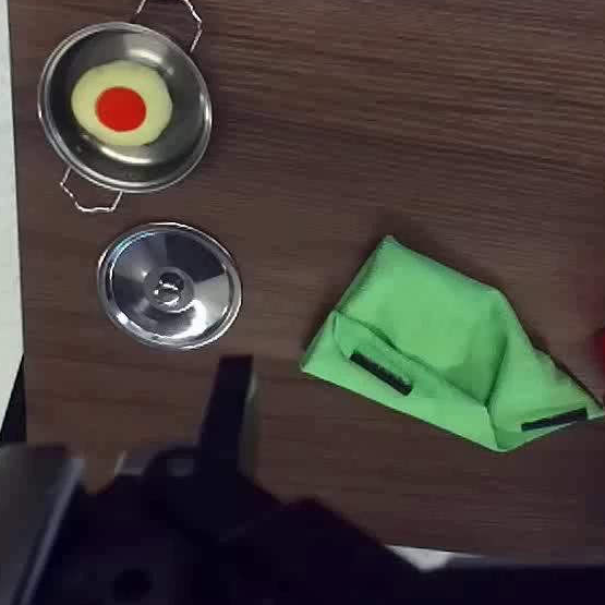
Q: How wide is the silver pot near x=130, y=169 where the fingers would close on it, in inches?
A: ~3.9 in
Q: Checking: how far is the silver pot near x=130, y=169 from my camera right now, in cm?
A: ~48.8 cm
